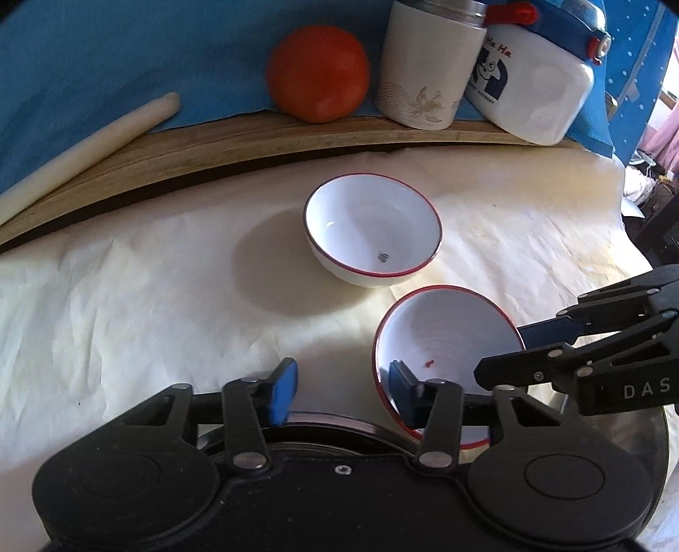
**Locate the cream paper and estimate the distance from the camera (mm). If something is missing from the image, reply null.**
(127, 306), 179 mm

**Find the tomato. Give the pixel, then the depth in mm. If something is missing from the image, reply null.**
(318, 72), 160 mm

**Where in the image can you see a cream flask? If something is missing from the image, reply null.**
(429, 68)

